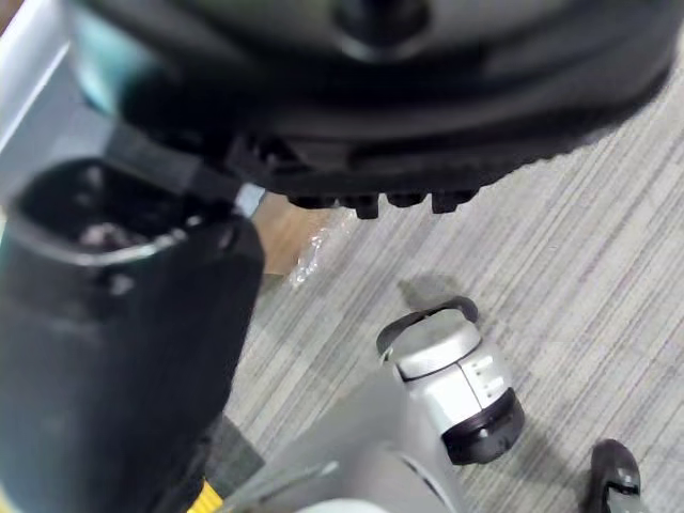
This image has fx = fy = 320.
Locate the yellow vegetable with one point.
not in the image
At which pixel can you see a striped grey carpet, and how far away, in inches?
556,267, 22.5 inches
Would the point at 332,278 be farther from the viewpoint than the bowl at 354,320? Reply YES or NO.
no bowl visible
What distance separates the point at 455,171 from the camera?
2.2 inches
